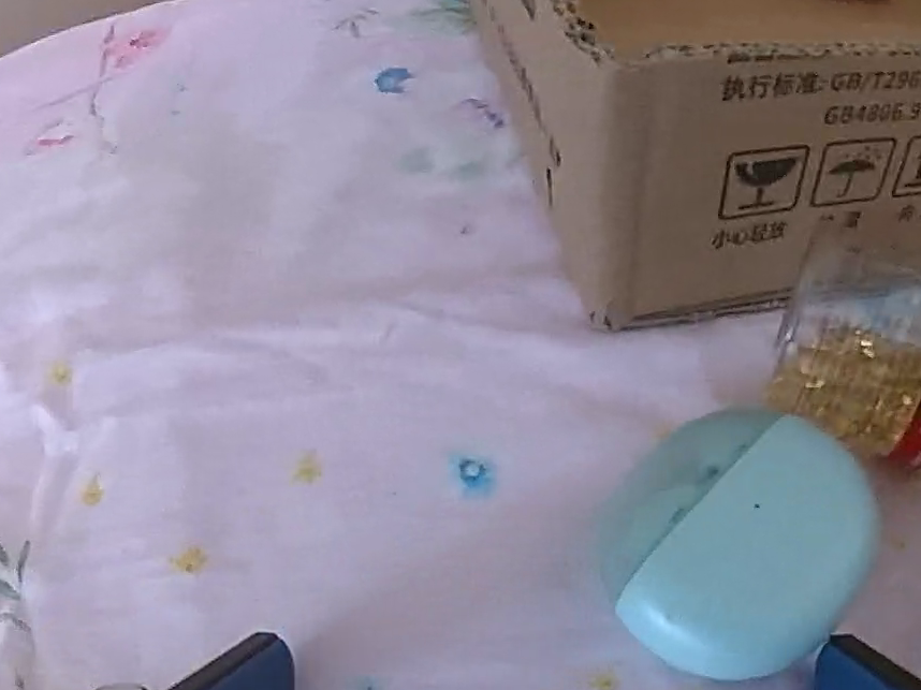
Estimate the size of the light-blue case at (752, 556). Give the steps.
True size ≈ 4.9 cm
Opposite edges: (649, 452), (830, 634)
Size in the image = √((830 - 649)² + (634 - 452)²) = 257 px
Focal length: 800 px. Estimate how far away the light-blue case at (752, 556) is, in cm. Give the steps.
Distance from the camera = focal length × true size / size in the image = 800 × 4.9 / 257 = 15.3 cm
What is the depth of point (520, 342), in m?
0.193
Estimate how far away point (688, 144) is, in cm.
15.0
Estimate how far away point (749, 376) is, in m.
0.189
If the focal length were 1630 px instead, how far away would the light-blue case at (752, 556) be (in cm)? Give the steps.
Distance from the camera = focal length × true size / size in the image = 1630 × 4.9 / 257 = 31.1 cm
